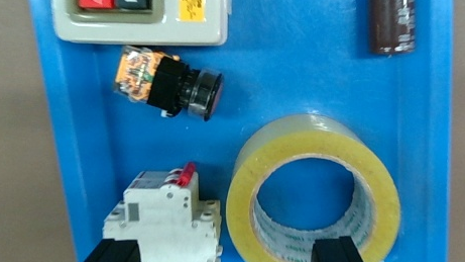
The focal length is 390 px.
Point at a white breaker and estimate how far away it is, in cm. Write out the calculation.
Location: (165, 223)
Edge pixels: (111, 211), (220, 228)
Size in pixels = sqrt((220 - 111)**2 + (228 - 211)**2) = 110 px
True size ~ 7.7 cm
Distance from the camera = focal length * true size / size in pixels = 390 * 7.7 / 110 = 27.3 cm
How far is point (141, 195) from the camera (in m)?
0.263
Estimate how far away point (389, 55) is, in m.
0.257
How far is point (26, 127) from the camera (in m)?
0.291
